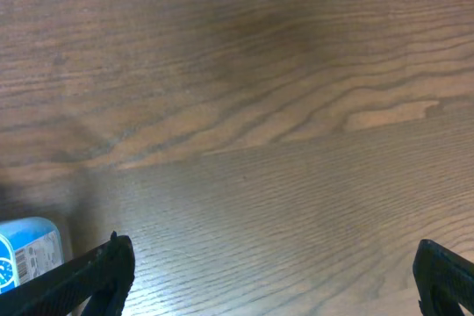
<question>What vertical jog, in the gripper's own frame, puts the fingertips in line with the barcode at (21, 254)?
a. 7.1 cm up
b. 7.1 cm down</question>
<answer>b</answer>
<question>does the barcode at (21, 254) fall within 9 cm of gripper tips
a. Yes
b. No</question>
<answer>b</answer>
